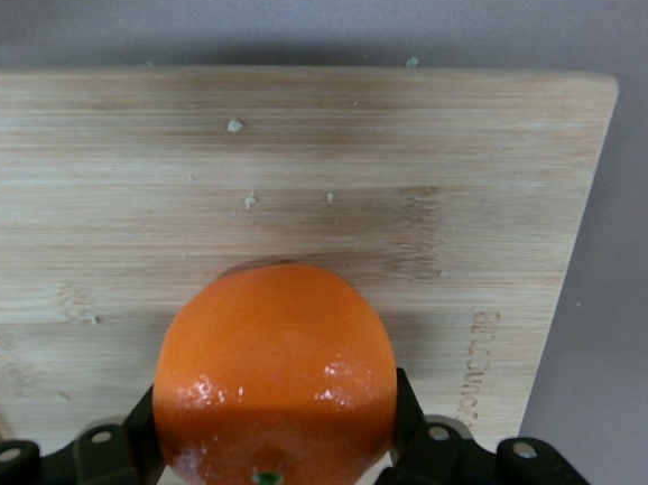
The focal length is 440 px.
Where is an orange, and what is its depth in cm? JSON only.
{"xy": [276, 384], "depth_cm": 10.7}
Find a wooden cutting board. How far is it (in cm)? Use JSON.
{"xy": [431, 185], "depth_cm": 13.9}
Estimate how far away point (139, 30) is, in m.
0.133
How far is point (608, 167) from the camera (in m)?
0.153
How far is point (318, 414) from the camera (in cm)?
10.8
